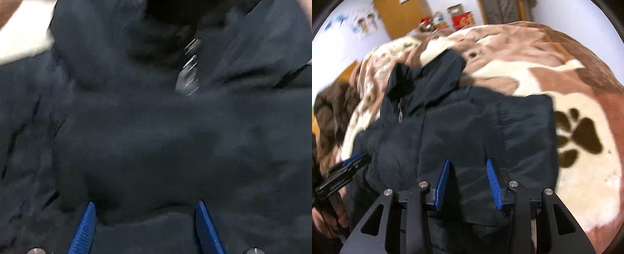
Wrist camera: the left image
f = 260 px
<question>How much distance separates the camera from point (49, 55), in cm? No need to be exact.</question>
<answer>21 centimeters from the camera.</answer>
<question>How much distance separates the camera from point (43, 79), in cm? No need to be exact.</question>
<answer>19 centimeters from the camera.</answer>
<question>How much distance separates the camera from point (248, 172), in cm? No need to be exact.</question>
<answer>13 centimeters from the camera.</answer>
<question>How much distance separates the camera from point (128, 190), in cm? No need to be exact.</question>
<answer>11 centimeters from the camera.</answer>
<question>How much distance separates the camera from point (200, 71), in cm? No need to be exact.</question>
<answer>21 centimeters from the camera.</answer>
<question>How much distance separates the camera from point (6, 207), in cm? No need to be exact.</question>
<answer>11 centimeters from the camera.</answer>
